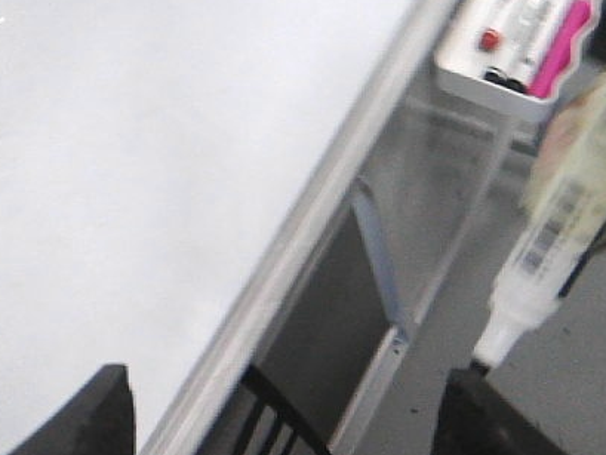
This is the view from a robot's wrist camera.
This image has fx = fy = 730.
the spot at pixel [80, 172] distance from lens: 26 centimeters.
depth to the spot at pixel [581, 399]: 107 centimeters.
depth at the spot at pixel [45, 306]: 26 centimeters.
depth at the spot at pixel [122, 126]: 27 centimeters.
